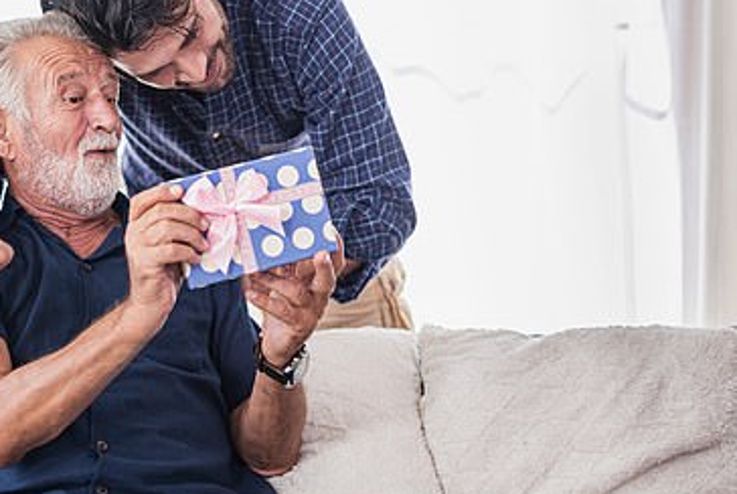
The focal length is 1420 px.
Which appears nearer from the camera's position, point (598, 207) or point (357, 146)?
point (357, 146)

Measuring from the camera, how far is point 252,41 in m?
2.18

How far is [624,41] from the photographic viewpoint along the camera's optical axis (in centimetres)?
343

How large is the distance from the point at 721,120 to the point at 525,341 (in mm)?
1228

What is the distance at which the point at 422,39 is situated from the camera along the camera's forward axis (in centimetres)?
339

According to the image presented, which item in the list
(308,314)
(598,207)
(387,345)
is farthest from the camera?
(598,207)

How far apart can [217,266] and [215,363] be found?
1.03 ft

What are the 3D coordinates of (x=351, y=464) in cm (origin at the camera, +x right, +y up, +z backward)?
(-3, -34, -222)

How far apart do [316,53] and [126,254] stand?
0.47 metres

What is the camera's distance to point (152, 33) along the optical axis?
2.02 m

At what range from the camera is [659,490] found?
2234mm

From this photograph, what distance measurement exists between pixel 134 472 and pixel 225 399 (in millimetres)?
218

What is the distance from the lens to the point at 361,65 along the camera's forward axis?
7.45 ft

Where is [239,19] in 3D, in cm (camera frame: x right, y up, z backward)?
(-20, 35, -218)

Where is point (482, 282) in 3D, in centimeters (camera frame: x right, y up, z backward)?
(27, -8, -340)

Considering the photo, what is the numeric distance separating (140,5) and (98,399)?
562 mm

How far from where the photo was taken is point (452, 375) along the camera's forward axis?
2.37m

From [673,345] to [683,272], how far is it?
1101mm

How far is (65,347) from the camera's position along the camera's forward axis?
190 centimetres

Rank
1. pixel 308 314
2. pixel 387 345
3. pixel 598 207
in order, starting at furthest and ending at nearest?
pixel 598 207 > pixel 387 345 > pixel 308 314

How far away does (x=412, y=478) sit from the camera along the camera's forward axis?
2.23 m

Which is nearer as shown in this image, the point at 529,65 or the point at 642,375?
the point at 642,375

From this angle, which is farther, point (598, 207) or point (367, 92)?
point (598, 207)
